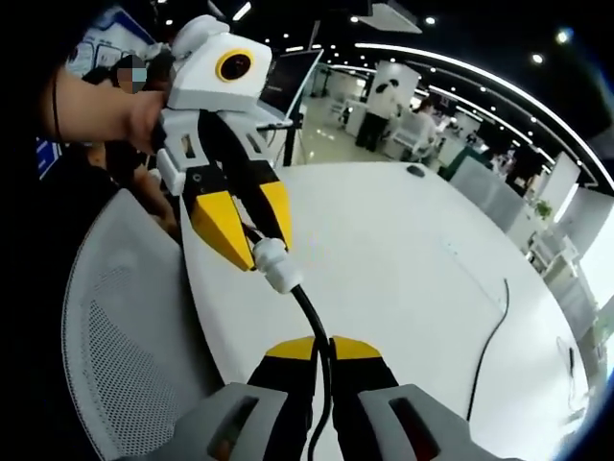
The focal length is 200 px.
camera depth of pixel <188, 336> ... 226 mm
distance camera to pixel <351, 90> ... 4264 mm
pixel <218, 381> depth ... 202 mm
pixel <188, 336> / pixel <452, 200> distance ... 1021 mm
pixel <351, 90> to pixel <436, 279> dist ... 5591 mm
larger camera distance pixel <452, 200> or pixel <436, 279> ... pixel <452, 200>
